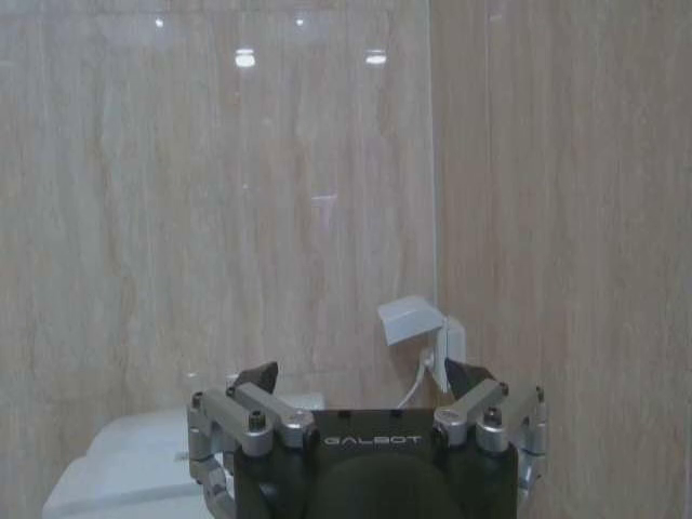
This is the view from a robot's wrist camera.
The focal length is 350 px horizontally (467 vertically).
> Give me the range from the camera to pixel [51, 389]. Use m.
In camera coordinates, pixel [51, 389] has a depth of 0.730 m.
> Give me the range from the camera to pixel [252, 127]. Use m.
In camera coordinates, pixel [252, 127] has a depth of 0.738 m.
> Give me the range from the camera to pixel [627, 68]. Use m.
In camera coordinates, pixel [627, 68] has a depth of 0.311 m.
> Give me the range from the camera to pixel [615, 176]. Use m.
In camera coordinates, pixel [615, 176] has a depth of 0.326 m.
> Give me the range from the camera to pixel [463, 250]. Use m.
In camera coordinates, pixel [463, 250] has a depth of 0.645 m.
